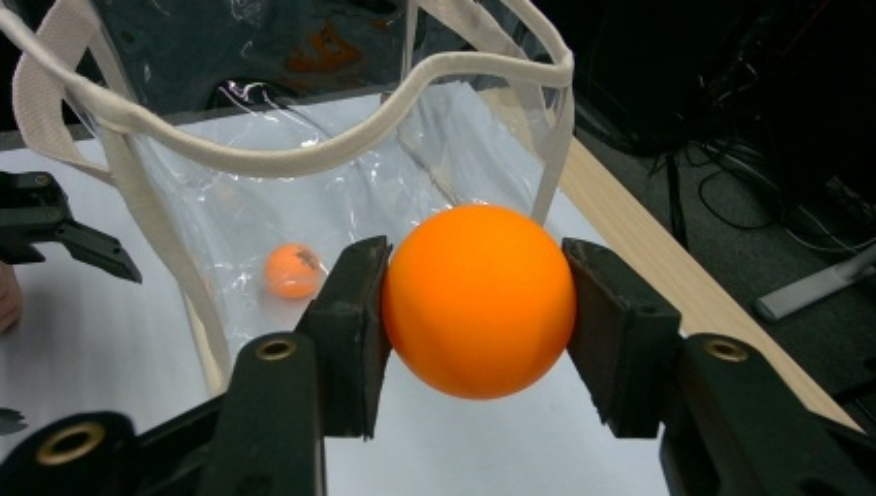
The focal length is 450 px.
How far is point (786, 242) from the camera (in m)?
1.415
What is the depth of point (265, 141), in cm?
42.3
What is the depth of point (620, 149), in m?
1.578
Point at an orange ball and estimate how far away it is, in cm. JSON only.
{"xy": [294, 273], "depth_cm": 31.8}
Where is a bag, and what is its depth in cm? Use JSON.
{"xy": [300, 120], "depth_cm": 45.1}
